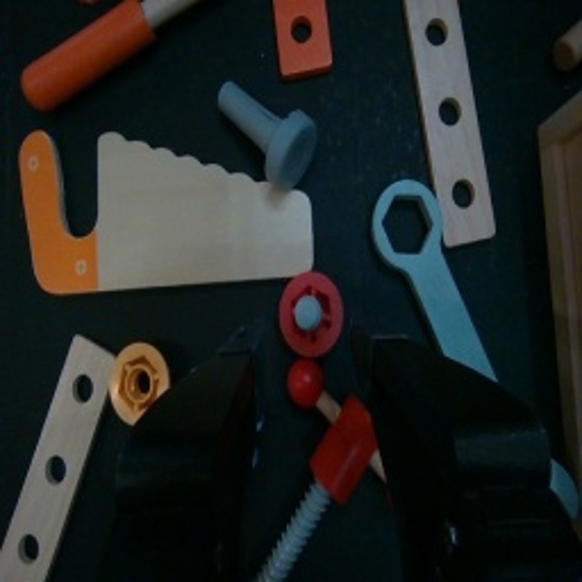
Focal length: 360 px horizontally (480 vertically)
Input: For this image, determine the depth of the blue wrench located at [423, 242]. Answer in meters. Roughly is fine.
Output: 0.19
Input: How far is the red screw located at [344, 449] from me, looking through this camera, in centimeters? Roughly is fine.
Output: 17
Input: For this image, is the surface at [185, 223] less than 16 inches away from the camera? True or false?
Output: True
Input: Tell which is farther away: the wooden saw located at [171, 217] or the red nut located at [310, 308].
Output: wooden saw
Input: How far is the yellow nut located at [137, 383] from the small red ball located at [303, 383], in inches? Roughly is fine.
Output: 4
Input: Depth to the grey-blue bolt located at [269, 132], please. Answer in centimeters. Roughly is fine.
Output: 18
